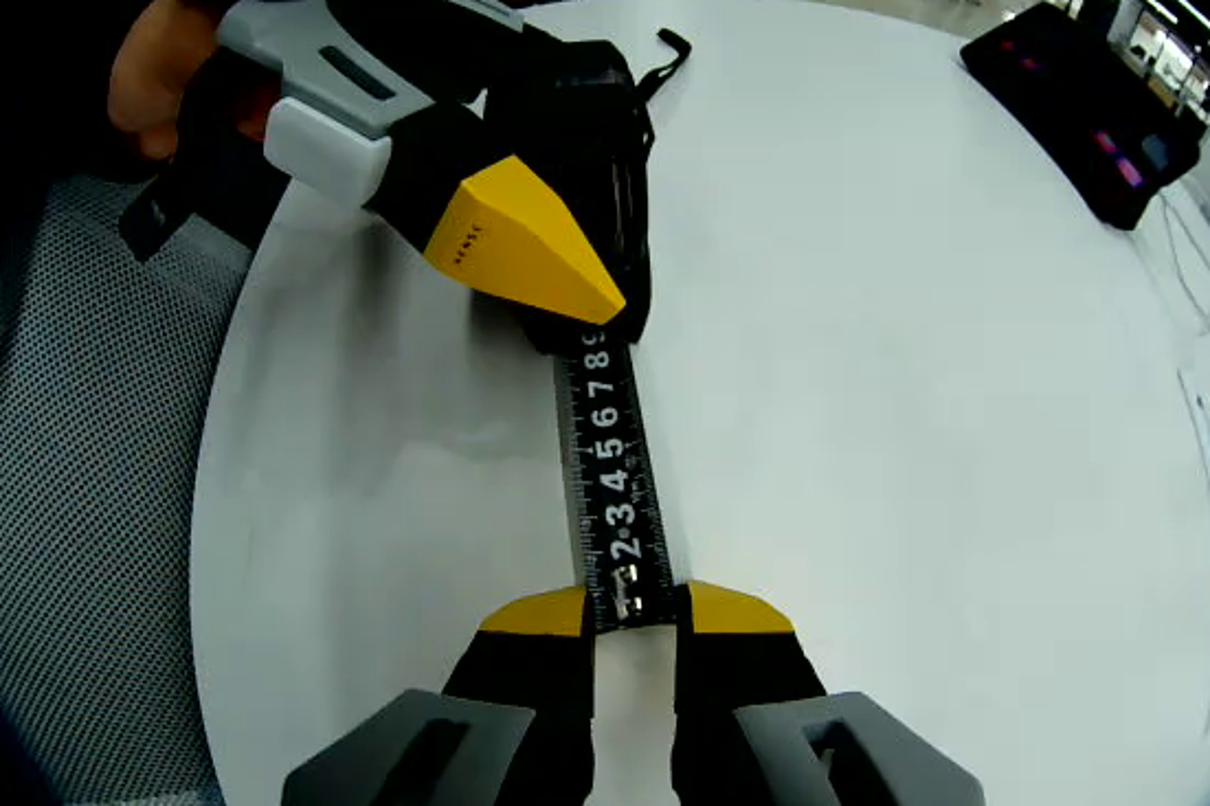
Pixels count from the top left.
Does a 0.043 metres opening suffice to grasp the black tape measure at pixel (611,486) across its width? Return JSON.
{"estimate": true}
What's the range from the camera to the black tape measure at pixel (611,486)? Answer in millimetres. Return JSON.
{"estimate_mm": 118}
